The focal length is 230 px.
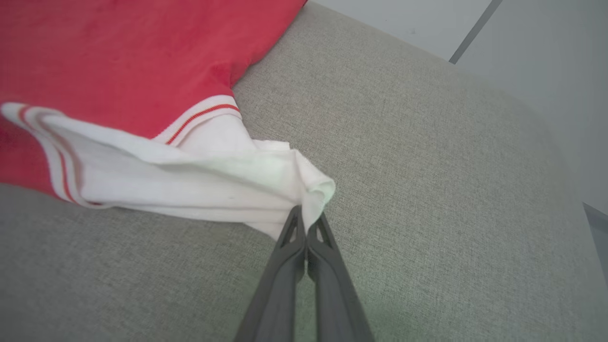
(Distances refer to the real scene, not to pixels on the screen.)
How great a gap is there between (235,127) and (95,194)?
88 mm

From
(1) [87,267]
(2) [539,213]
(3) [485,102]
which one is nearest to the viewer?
(1) [87,267]

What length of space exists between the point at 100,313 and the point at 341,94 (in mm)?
226

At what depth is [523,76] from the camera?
52.2cm

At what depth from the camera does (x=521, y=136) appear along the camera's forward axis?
0.270 metres

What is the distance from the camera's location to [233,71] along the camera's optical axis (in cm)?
19.4

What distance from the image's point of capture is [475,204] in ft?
0.622

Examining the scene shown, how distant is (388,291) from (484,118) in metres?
0.242

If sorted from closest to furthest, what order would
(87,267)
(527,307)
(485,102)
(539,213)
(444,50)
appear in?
1. (87,267)
2. (527,307)
3. (539,213)
4. (485,102)
5. (444,50)

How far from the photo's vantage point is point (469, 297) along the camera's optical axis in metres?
0.148

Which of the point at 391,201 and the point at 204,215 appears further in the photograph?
the point at 391,201

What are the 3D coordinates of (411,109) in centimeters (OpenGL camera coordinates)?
(10.8, 6.2, -23.5)

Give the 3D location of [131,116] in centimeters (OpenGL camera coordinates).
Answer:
(-11.4, 3.6, -15.2)

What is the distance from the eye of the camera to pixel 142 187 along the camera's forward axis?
0.436ft

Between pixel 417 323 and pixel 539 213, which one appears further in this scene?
pixel 539 213

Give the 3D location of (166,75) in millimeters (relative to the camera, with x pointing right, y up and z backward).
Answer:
(-103, 71, -174)

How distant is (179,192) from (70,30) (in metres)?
0.188

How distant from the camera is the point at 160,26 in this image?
0.204 meters

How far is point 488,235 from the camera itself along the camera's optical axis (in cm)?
17.6

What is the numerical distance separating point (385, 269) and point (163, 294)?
5.08 inches

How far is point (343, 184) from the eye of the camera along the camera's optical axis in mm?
172

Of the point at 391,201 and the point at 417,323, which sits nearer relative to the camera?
the point at 417,323

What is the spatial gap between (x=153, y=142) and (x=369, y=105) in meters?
0.178
